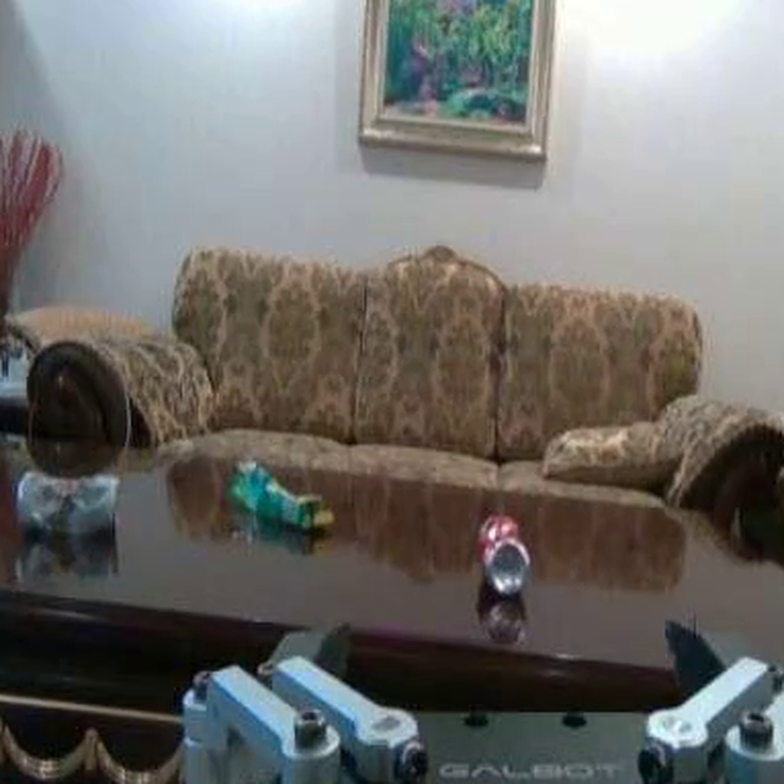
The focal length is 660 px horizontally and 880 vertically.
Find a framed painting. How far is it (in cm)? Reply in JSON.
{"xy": [461, 5], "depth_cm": 278.2}
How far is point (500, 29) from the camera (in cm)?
278.2
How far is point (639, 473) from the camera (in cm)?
202.1
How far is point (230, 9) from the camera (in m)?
2.82
